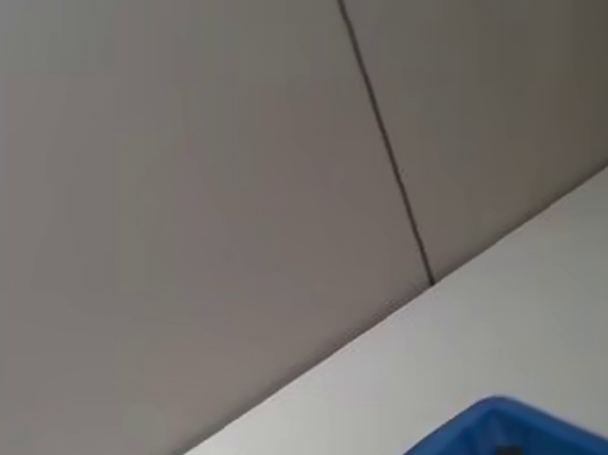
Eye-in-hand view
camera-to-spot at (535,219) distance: 0.678 m
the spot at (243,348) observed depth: 0.523 m
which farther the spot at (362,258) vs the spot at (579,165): the spot at (579,165)
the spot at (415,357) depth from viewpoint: 0.516 m
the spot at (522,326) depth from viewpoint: 0.506 m
